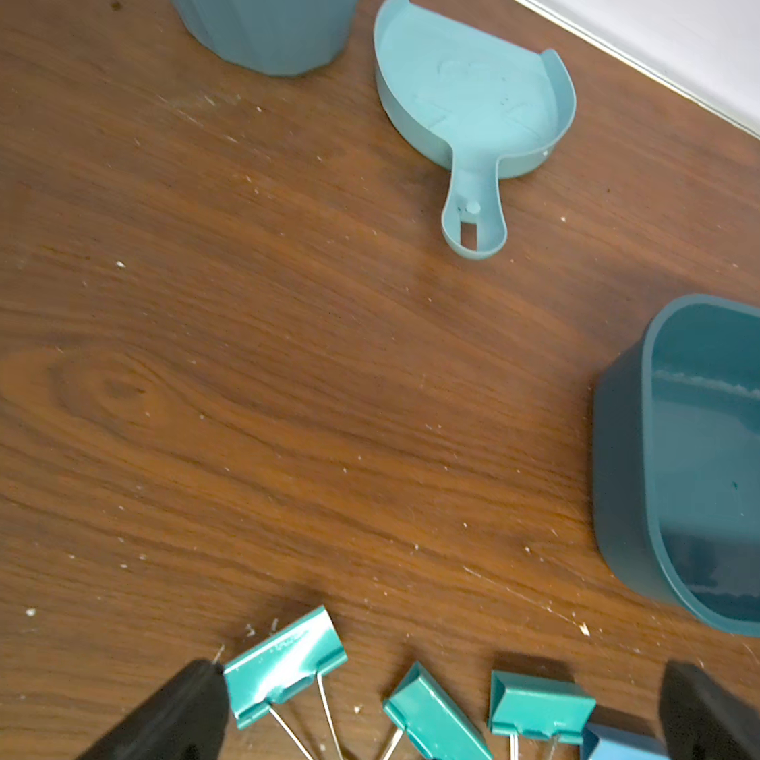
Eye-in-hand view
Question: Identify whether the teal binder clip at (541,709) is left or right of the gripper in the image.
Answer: right

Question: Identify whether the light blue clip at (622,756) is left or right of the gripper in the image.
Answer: right

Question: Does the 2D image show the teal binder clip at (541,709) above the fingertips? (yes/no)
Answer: no

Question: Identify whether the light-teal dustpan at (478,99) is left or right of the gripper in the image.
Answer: right

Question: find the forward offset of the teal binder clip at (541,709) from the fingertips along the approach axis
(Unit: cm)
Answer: approx. 8.0 cm

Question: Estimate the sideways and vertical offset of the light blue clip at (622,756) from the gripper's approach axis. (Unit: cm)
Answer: right: 9.7 cm / down: 17.1 cm

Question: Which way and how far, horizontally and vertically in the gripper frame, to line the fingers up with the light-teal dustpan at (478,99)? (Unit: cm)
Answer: right: 3.0 cm / up: 12.4 cm

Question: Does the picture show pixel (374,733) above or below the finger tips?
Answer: below

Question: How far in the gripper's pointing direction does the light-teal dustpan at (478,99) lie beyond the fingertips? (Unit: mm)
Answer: approx. 317 mm

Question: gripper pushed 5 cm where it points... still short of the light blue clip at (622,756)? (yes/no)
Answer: yes

